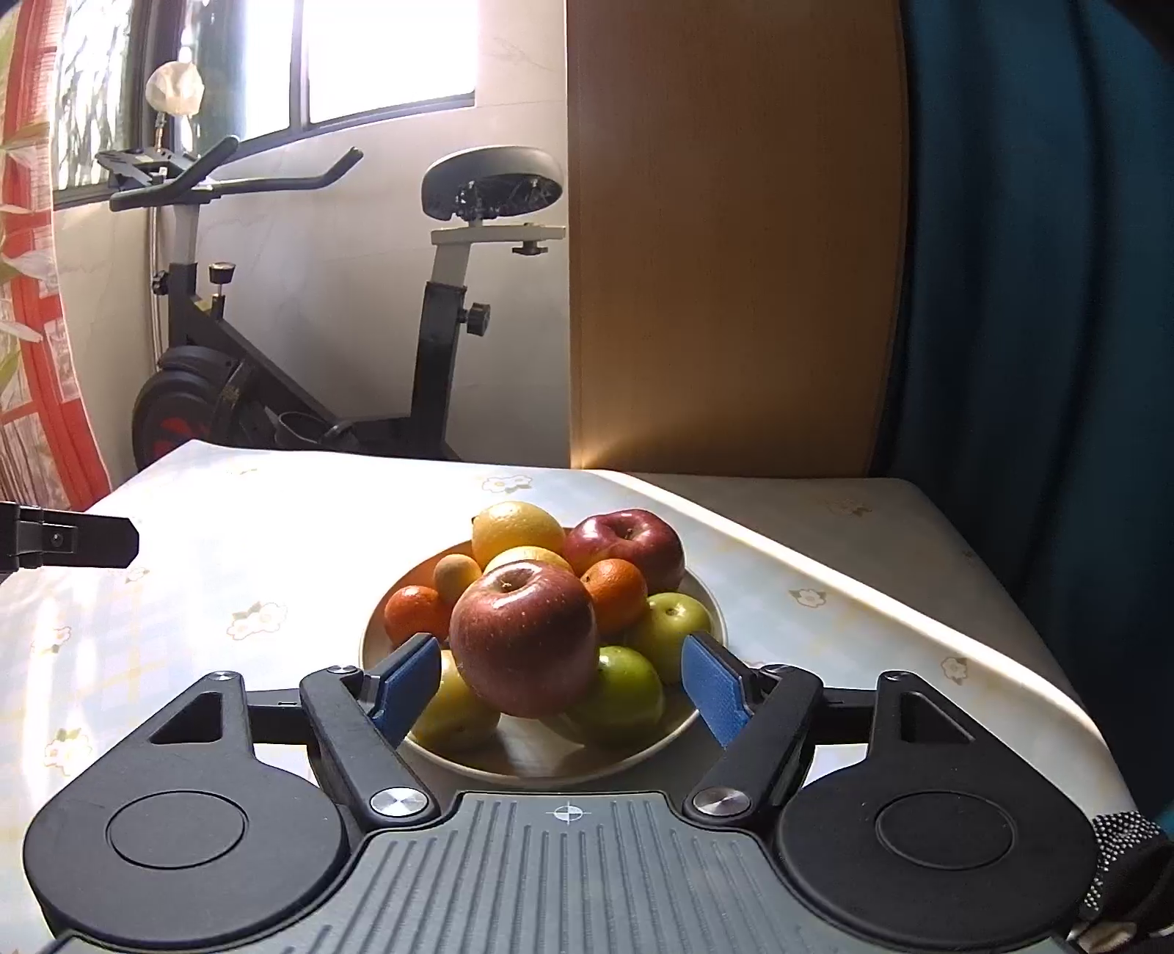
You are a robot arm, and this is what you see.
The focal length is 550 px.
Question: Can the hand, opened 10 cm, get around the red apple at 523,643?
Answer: Yes

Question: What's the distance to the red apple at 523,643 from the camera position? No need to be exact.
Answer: About 19 cm

